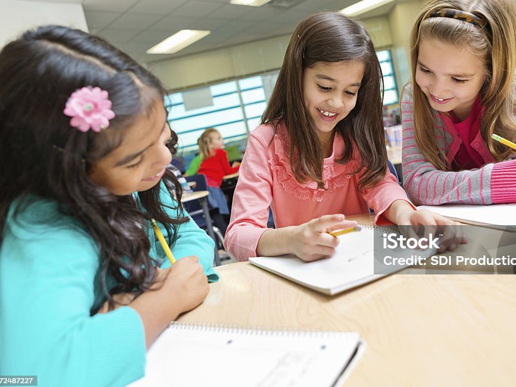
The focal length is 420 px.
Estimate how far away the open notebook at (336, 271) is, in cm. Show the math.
Opposite edges: (282, 277), (441, 233)
True span ≈ 27.5 cm
Span in the image = sqrt((441 - 282)^2 + (277 - 233)^2) = 165 px
Depth = focal length * true span / span in the image = 420 * 27.5 / 165 = 70.0 cm
